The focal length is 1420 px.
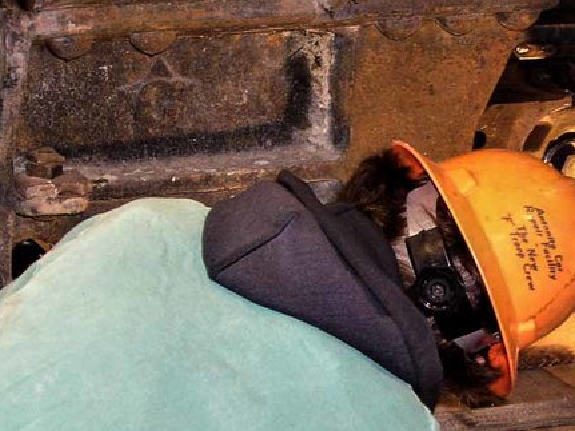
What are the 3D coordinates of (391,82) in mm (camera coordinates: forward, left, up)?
(2980, -218, 278)

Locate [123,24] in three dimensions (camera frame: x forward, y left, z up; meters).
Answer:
(2.69, 0.30, 0.35)

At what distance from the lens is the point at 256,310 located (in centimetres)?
181

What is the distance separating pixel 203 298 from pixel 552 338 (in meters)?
2.01

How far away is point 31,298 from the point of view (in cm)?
184

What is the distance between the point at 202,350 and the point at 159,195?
1161 mm

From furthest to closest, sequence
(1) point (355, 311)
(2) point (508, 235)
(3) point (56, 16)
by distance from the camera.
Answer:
(3) point (56, 16) > (2) point (508, 235) > (1) point (355, 311)

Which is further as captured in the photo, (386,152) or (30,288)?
(386,152)

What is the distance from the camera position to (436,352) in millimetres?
1834

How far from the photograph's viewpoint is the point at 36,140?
2771 millimetres

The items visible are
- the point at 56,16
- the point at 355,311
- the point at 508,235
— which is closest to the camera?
the point at 355,311

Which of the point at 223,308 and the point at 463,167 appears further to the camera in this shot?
the point at 463,167

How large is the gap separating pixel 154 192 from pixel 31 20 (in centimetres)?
42

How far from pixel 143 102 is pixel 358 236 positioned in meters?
1.01

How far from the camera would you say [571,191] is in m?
2.31

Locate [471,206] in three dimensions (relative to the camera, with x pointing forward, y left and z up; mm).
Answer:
(2207, -287, 15)

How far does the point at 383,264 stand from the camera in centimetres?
192

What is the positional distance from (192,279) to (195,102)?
42.8 inches

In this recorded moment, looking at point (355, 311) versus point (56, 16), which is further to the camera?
point (56, 16)

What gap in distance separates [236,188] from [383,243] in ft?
3.24

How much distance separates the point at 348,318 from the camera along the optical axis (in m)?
1.77

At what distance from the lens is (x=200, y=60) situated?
2.86m

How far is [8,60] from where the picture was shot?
2.65 meters
